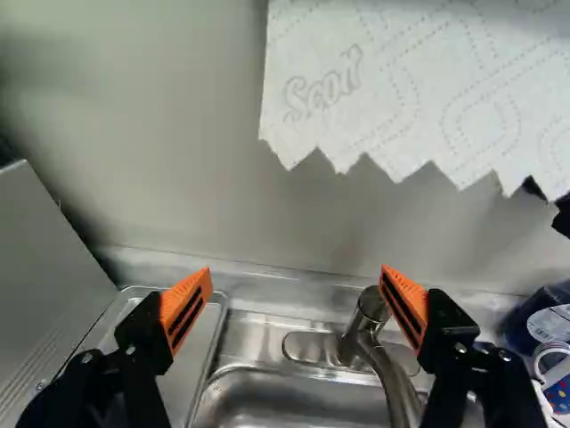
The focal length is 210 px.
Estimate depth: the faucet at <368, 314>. 30.0 centimetres
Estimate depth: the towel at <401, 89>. 7.3 centimetres
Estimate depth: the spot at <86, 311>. 36.9 centimetres
